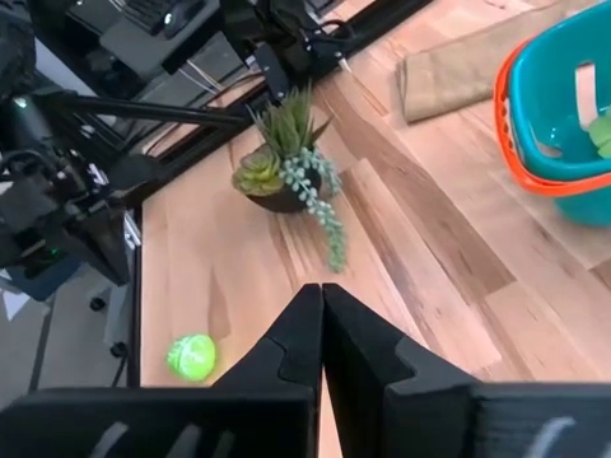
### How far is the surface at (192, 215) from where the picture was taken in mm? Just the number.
624

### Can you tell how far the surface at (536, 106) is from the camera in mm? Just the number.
367

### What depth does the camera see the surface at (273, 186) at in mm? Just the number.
468

